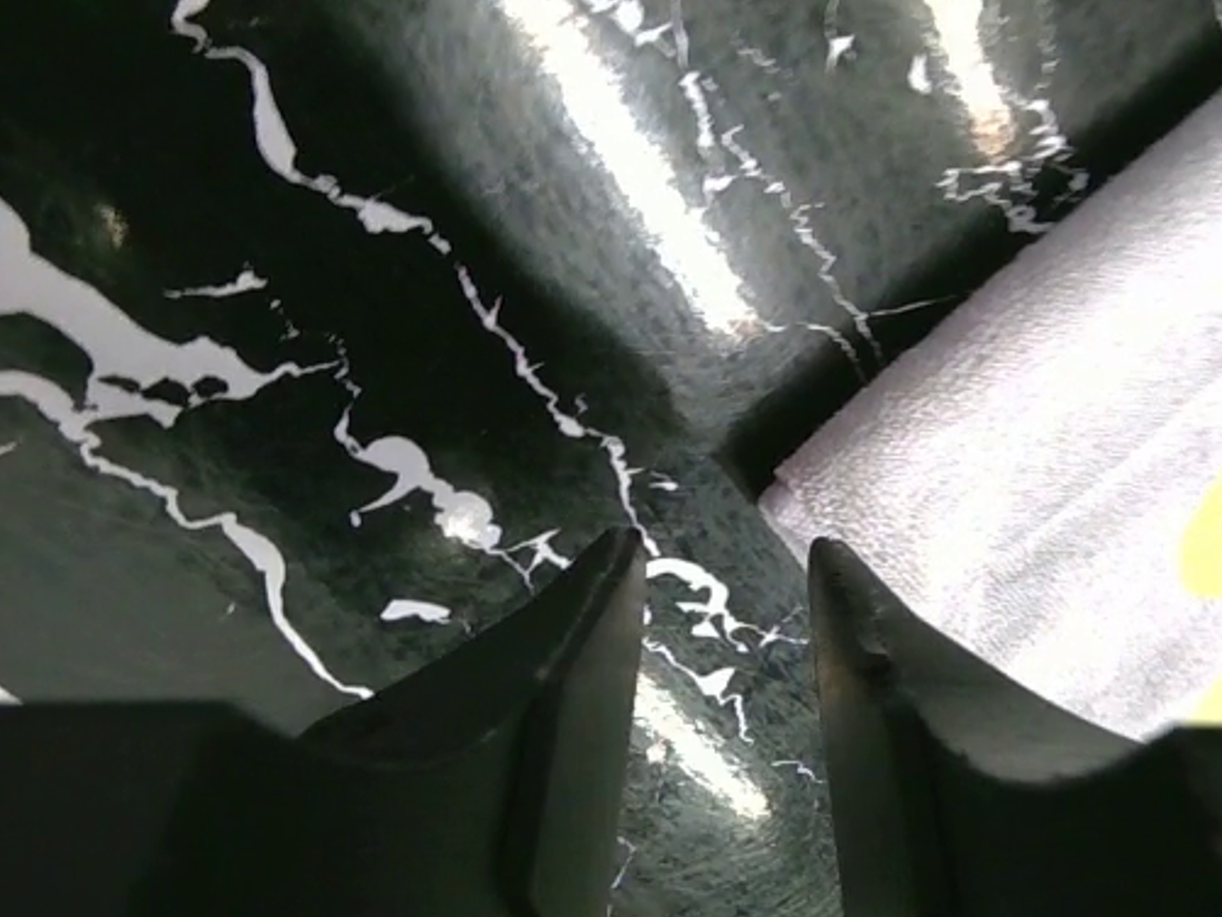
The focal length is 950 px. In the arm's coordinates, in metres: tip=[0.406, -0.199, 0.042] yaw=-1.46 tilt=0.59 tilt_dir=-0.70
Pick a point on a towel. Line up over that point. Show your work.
Towel: pixel (1191, 464)
Spot straight below the gripper: (661, 480)
Gap right in the picture ~ 0.127 m
Gap up in the picture ~ -0.020 m
Picture right, in the arm's axes = (cos(yaw), sin(yaw)) = (cos(-1.46), sin(-1.46)) = (0.111, -0.994)
Picture up, in the arm's axes = (-sin(yaw), cos(yaw)) = (0.994, 0.111)
Move = gap right * picture right + gap up * picture up = 0.127 * (0.111, -0.994) + (-0.020) * (0.994, 0.111) = (-0.006, -0.128) m
New position = tip + move = (0.406, -0.199) + (-0.006, -0.128) = (0.400, -0.327) m
Length of the move = sqrt((-0.006)**2 + (-0.128)**2) = 0.128 m
Lined up before moving (within 0.02 m)? 0.128 >= 0.02, so no
